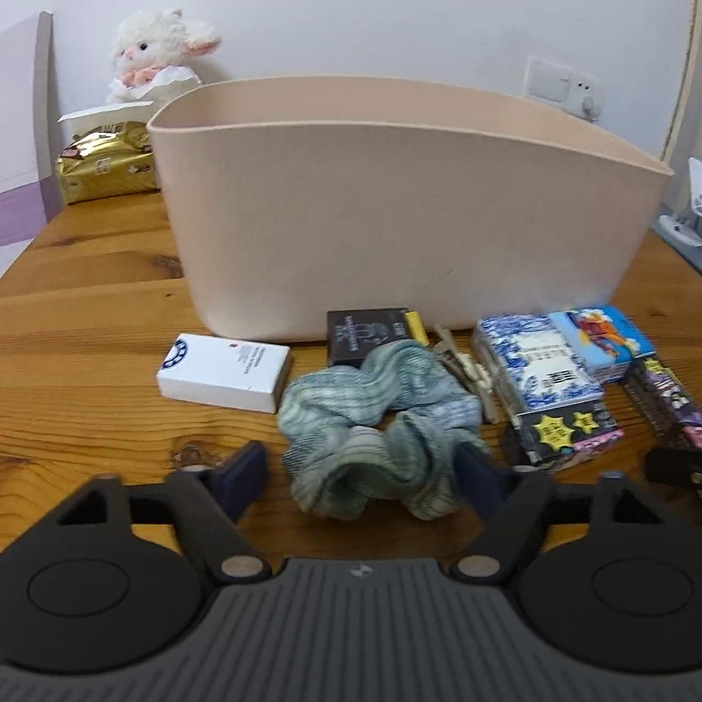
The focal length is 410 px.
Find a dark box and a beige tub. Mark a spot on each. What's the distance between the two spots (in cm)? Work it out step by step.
Dark box: pixel (363, 335), depth: about 17.8 cm
Beige tub: pixel (404, 227), depth: about 16.2 cm
Offset in the image plane: about 4.8 cm
Depth offset = 17.8 - 16.2 = 1.6 cm
Distance = sqrt(offset in the image plane^2 + depth offset^2) = sqrt(4.8^2 + 1.6^2) = 5.1 cm
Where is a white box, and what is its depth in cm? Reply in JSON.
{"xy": [223, 372], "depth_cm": 17.9}
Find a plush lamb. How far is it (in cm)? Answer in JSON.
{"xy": [155, 59], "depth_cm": 36.0}
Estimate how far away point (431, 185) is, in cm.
14.8
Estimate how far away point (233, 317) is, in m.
0.189
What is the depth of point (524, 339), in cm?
19.9
